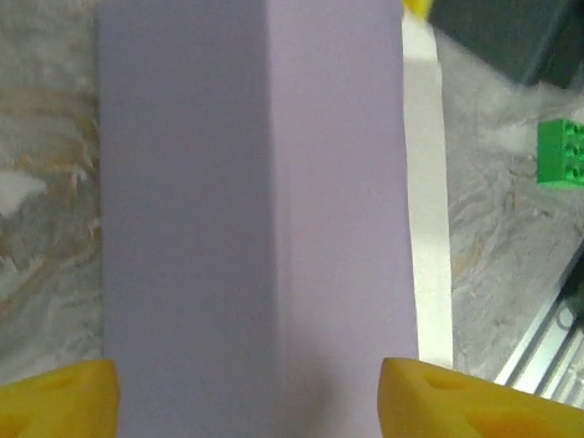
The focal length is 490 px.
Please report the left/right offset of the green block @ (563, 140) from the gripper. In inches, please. 9 in to the right
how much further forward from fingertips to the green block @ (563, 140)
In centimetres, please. 27 cm
